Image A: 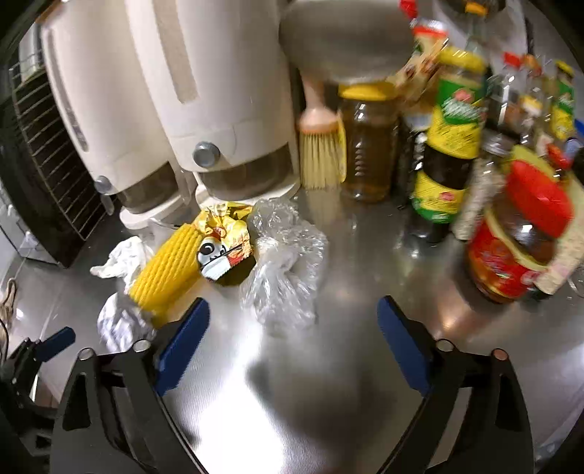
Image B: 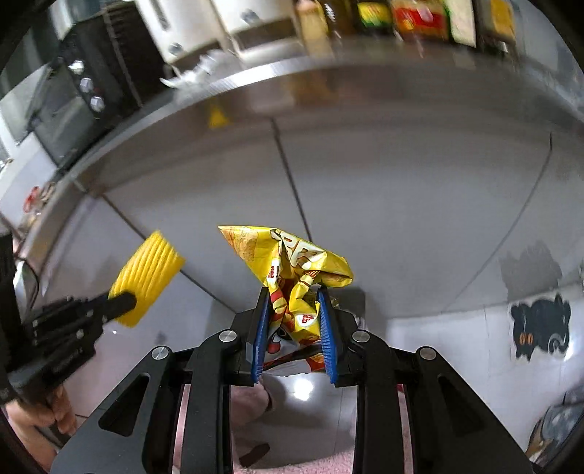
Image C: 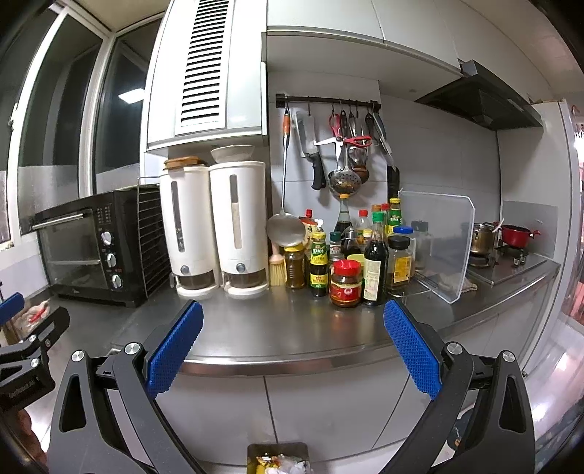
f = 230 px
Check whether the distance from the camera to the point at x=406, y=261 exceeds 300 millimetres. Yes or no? yes
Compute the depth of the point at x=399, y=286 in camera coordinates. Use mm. 563 millimetres
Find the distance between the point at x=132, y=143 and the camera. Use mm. 860 millimetres
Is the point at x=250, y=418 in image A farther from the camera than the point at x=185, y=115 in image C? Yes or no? no
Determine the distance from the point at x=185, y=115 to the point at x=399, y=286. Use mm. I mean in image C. 856 millimetres
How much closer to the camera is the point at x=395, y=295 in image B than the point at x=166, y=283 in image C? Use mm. 219 millimetres
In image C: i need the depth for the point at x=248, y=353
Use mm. 410 millimetres
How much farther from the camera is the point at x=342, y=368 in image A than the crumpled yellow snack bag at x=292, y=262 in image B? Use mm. 34 millimetres
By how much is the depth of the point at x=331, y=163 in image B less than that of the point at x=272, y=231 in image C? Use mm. 438 millimetres
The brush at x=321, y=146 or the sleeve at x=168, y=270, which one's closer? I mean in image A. the sleeve
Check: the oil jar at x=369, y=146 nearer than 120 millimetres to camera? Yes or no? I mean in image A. no
